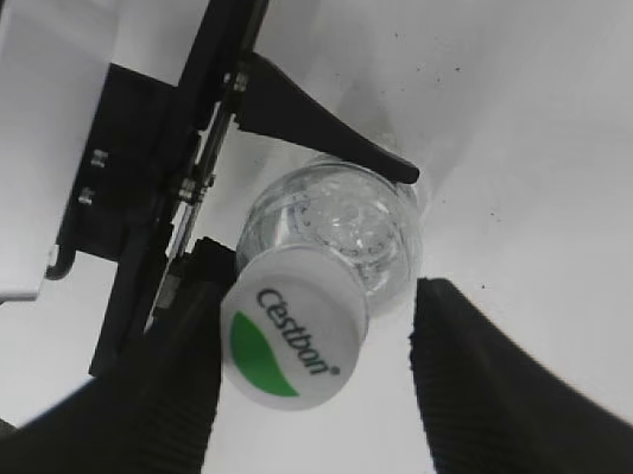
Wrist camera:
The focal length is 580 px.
depth from camera for point (430,84)
Use a full sentence. Relative to the camera, point (430,84) sits at a depth of 26.6cm.
Less than 10cm from the camera: is that where point (378,323) is? Yes or no? no
Find the cap and give the pixel. Not visible? Then just say 'unknown'. (293,343)
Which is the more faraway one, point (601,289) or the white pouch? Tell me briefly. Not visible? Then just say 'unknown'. unknown
